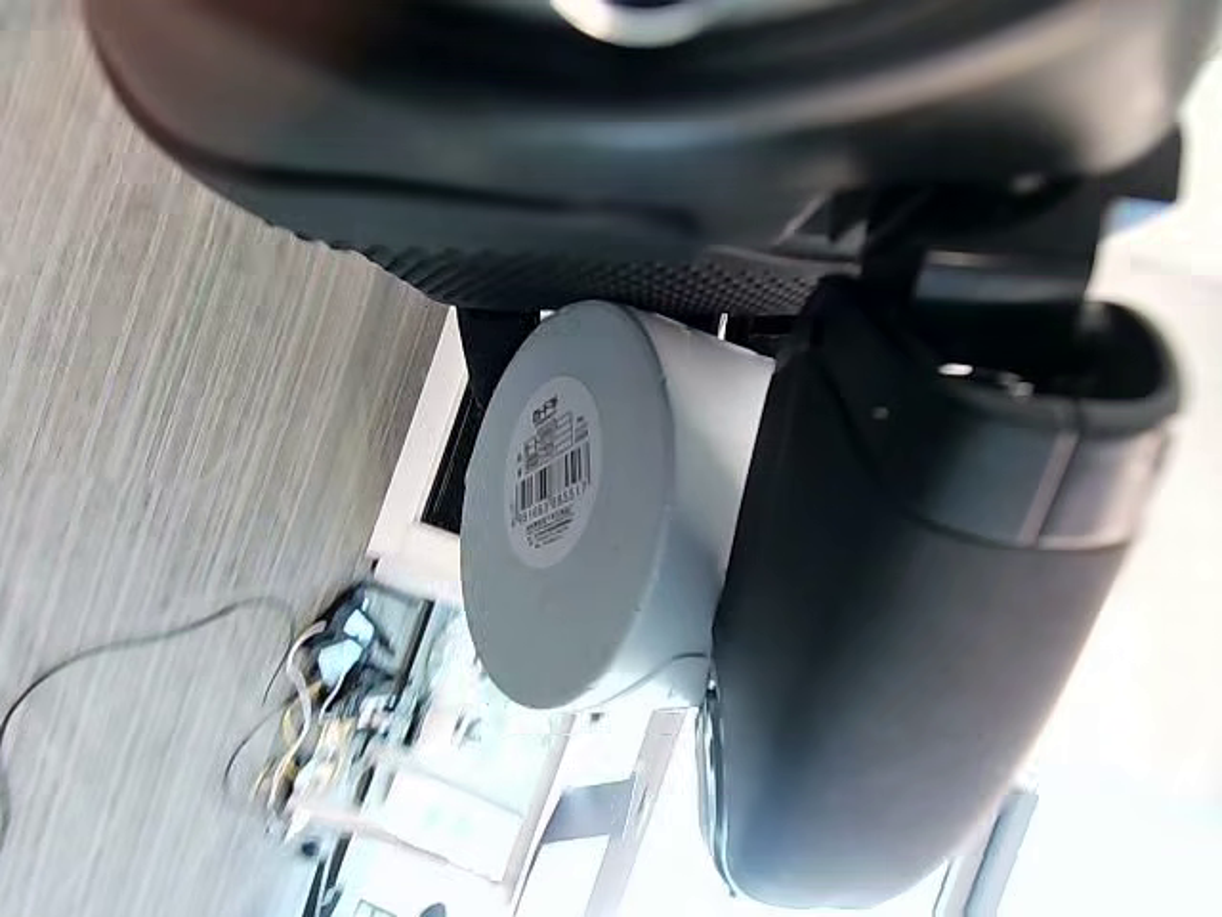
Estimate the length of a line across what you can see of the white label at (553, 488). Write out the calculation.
Physical size ≈ 3.2 cm
Opposite edges: (553, 379), (553, 562)
Size in the image = 562 - 379 = 183 px
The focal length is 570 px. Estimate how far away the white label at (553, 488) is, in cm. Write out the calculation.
Depth = focal length * physical size / size in the image = 570 * 3.2 / 183 = 10.0 cm
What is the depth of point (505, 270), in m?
0.09
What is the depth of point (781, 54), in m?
0.04
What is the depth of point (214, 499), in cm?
96.2
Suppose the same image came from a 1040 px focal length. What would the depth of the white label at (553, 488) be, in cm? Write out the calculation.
Depth = focal length * physical size / size in the image = 1040 * 3.2 / 183 = 18.2 cm
